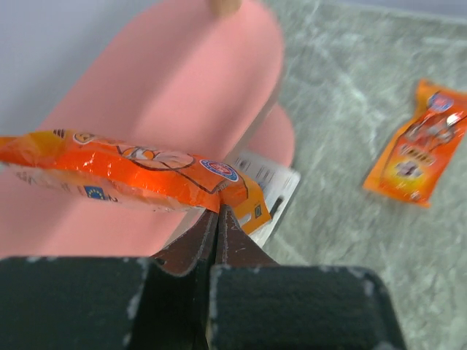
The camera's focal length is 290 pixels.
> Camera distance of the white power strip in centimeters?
36.0 cm
